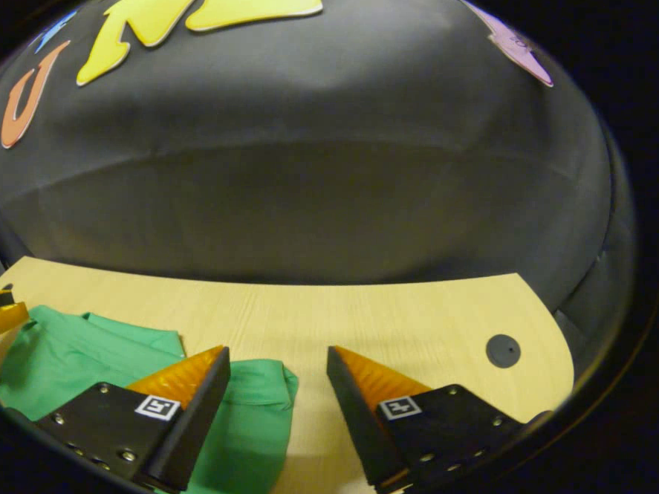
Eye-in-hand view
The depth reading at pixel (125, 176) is 193 mm.
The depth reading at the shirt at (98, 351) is 135 mm.
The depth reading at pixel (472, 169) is 219 mm.
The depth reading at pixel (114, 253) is 255 mm.
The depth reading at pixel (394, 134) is 198 mm.
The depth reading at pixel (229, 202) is 229 mm.
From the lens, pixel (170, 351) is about 164 mm away.
